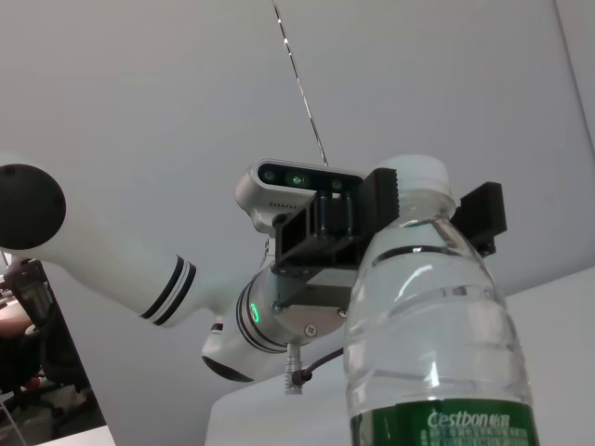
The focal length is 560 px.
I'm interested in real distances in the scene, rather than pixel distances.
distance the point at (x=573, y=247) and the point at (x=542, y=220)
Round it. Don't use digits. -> Six centimetres
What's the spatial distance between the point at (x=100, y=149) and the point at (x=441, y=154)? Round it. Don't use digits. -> Forty-seven centimetres
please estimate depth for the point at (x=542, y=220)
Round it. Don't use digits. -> Eighty-two centimetres
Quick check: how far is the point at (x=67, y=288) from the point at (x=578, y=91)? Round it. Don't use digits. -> Seventy-five centimetres
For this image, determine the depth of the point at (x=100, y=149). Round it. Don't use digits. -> Seventy-six centimetres
